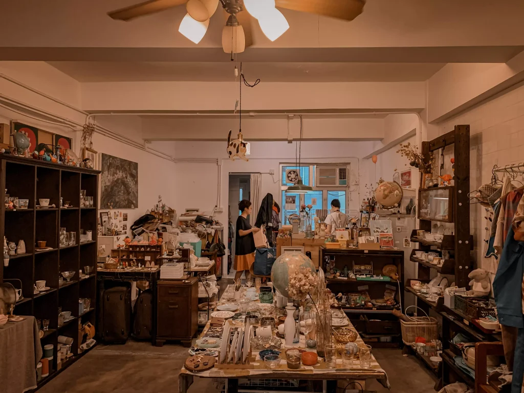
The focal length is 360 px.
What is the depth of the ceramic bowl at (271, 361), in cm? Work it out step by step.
Edges: (263, 360), (280, 360)
True size ≈ 11.1 cm
Size in pixels = 280 − 263 = 17 px
Distance = focal length × true size ÷ size in pixels = 360 × 11.1 ÷ 17 = 235.1 cm
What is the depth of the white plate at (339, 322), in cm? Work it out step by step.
Edges: (331, 322), (349, 322)
True size ≈ 15.3 cm
Size in pixels = 349 − 331 = 18 px
Distance = focal length × true size ÷ size in pixels = 360 × 15.3 ÷ 18 = 306.0 cm
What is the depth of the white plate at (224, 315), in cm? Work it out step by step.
Edges: (210, 314), (234, 315)
True size ≈ 21.5 cm
Size in pixels = √((234 − 210)² + (315 − 314)²) = 24 px
Distance = focal length × true size ÷ size in pixels = 360 × 21.5 ÷ 24 = 322.5 cm
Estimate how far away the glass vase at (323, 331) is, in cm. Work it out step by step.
Edges: (322, 310), (323, 357)
True size ≈ 32.3 cm
Size in pixels = √((323 − 322)² + (357 − 310)²) = 47 px
Distance = focal length × true size ÷ size in pixels = 360 × 32.3 ÷ 47 = 247.4 cm
